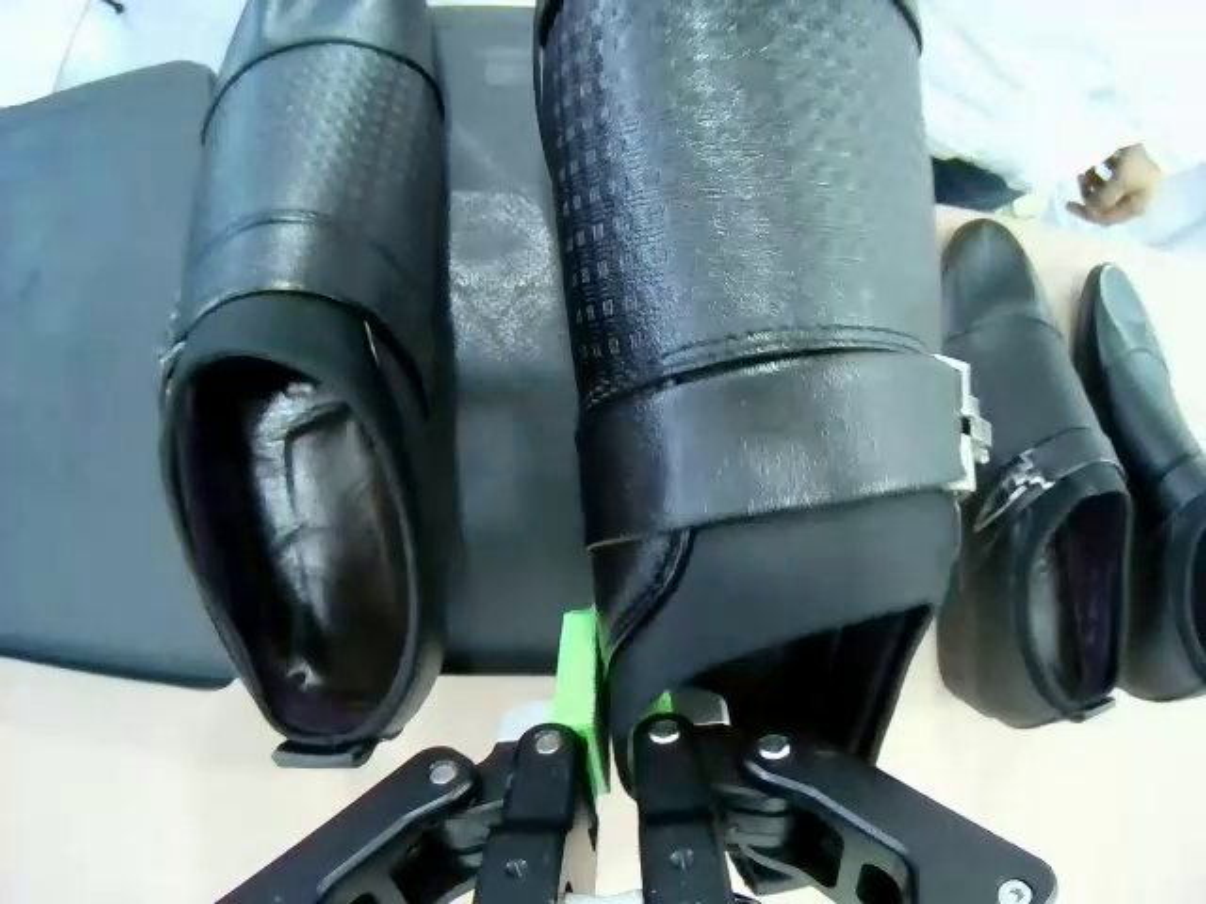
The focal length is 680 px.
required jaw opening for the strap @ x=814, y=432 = 2 cm
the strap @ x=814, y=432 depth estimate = 9 cm
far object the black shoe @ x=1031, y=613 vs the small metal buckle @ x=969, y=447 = The black shoe
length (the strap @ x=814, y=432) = 6 cm
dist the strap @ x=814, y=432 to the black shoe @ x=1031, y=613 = 25 cm
